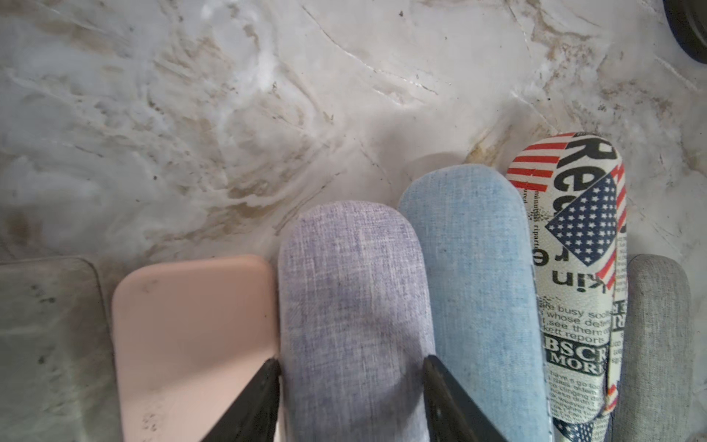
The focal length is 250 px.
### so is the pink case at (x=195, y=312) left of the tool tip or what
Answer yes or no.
Yes

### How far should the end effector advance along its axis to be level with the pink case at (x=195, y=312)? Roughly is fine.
2 cm

